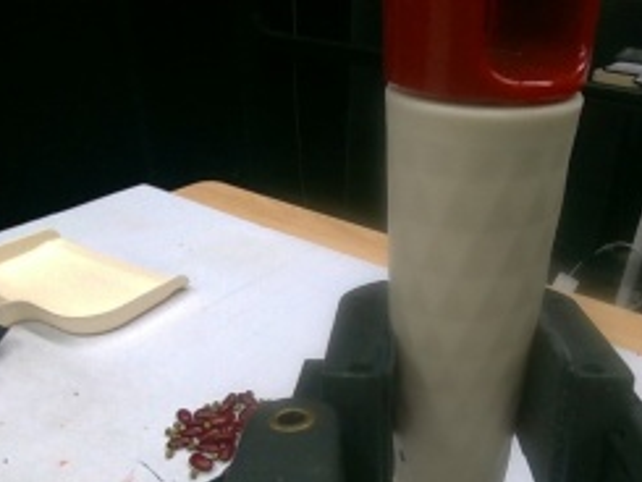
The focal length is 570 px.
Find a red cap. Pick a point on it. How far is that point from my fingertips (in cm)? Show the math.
Where the fingertips would meet: at (449, 357), depth: about 11.2 cm
Red cap: at (478, 51), depth: about 6.2 cm
Ahead = object depth - fingertip depth = 6.2 - 11.2 = -5.0 cm
Right of the fingertips: about -0.1 cm
Down from the fingertips: about -3.7 cm
Distance = sqrt(ahead^2 + right^2 + down^2) = sqrt((-5.0)^2 + (-0.1)^2 + (-3.7)^2) = 6.2 cm
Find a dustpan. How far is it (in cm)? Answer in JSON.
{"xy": [56, 284], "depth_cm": 48.8}
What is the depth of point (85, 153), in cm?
125.0
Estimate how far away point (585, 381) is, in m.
0.075
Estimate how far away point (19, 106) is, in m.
1.104
